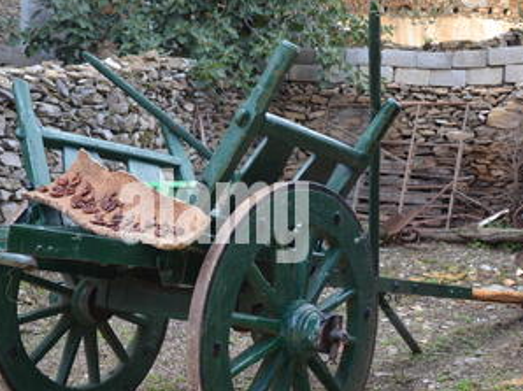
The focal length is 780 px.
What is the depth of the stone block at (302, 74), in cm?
864.1
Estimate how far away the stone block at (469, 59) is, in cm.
839.1
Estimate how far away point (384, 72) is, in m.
8.578
